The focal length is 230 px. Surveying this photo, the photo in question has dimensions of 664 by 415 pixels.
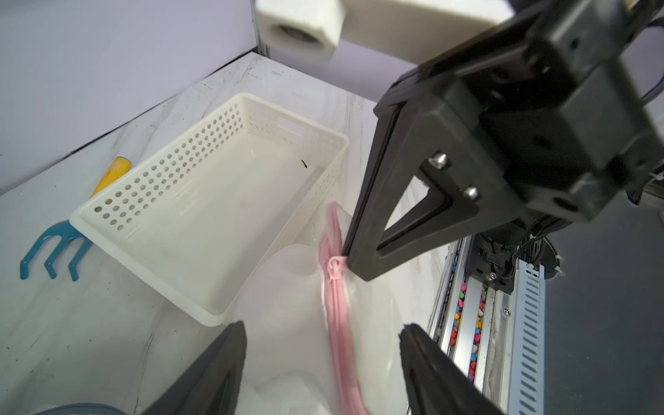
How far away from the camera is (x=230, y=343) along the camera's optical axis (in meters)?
0.082

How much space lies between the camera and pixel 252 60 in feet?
2.341

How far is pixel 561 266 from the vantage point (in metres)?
0.406

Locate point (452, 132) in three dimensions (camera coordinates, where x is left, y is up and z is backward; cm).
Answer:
(-4.7, 2.5, -8.8)

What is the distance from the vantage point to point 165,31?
516 millimetres

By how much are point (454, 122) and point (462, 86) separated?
0.040 ft

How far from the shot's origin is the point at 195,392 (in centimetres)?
6.2

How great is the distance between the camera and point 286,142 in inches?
19.63

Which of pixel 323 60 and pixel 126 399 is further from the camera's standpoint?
pixel 126 399

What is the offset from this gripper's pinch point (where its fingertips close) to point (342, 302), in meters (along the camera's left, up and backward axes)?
(-0.008, 0.003, -0.025)

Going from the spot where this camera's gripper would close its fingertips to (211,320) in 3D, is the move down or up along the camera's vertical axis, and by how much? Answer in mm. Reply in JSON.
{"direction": "down", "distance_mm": 64}

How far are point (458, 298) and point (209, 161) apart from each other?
0.501m

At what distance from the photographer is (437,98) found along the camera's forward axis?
8.5cm

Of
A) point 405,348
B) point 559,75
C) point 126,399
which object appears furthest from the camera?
point 126,399

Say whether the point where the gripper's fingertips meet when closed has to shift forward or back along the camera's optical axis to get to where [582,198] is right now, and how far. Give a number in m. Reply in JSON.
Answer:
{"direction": "back", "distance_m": 0.018}

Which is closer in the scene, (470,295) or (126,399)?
(126,399)

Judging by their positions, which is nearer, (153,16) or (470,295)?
(470,295)

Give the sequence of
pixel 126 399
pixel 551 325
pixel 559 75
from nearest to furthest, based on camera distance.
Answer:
pixel 559 75, pixel 126 399, pixel 551 325

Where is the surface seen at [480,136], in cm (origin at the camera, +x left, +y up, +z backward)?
(-6.0, 2.5, -9.1)

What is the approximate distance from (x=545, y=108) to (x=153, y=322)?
0.426m

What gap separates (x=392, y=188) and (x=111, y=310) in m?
0.415

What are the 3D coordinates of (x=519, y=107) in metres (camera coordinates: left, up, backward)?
(-0.062, 0.029, -0.075)

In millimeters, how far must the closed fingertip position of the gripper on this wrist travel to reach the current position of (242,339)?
34

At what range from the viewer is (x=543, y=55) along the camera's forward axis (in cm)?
6.3

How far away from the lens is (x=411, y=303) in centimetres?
35.5

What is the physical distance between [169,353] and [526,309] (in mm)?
516

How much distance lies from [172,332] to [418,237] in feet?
1.146
